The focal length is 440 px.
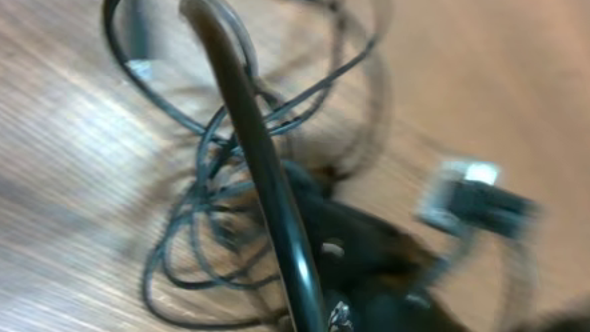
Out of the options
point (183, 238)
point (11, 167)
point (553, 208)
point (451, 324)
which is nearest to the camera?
point (451, 324)

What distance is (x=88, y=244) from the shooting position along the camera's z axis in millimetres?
243

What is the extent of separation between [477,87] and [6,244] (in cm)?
35.9

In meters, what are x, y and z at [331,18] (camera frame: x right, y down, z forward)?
(0.025, -0.100, 0.299)

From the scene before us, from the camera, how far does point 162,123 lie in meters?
0.254

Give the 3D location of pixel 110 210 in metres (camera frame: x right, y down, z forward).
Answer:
(-0.102, 0.025, 0.246)

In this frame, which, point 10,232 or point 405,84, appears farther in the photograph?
point 405,84

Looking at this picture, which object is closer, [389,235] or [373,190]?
[389,235]

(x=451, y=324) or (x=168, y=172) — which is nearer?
(x=451, y=324)

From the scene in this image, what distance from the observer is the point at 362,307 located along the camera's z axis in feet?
0.632

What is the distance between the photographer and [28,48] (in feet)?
0.725

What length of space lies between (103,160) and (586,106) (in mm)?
490

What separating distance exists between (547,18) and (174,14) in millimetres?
358

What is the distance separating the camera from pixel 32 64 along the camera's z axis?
0.222 meters

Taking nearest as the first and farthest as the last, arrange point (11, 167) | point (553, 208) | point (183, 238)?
point (11, 167) → point (183, 238) → point (553, 208)

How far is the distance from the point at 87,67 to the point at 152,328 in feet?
0.507

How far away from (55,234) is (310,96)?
17.2 cm

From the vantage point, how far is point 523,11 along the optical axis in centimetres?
39.5

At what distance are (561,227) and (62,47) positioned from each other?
504 mm

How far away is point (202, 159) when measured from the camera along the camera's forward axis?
0.265m

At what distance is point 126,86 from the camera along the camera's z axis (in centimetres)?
24.3

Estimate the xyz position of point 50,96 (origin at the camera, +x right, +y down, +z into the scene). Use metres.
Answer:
(-0.123, -0.035, 0.227)

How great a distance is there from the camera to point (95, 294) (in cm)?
24.7
